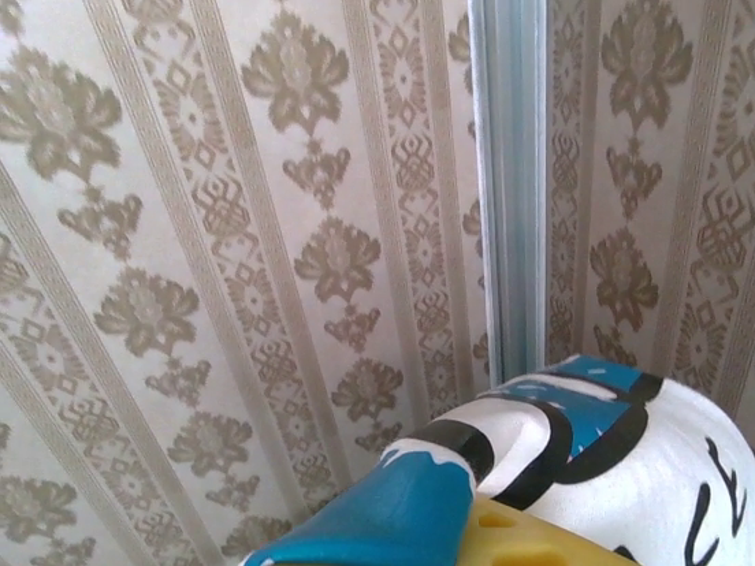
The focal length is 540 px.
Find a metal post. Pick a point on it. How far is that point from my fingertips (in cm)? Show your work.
Where the fingertips would meet: pixel (445, 522), depth ≈ 9.3 cm
Metal post: pixel (510, 183), depth ≈ 41.4 cm
Ahead = object depth - fingertip depth = 41.4 - 9.3 = 32.1 cm
Right of the fingertips ≈ 5.4 cm
Down from the fingertips ≈ -14.1 cm
Total distance = √(ahead² + right² + down²) = √(32.1² + 5.4² + (-14.1)²) = 35.5 cm
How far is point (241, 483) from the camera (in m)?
0.485
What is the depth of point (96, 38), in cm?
29.3
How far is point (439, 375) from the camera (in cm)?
51.7
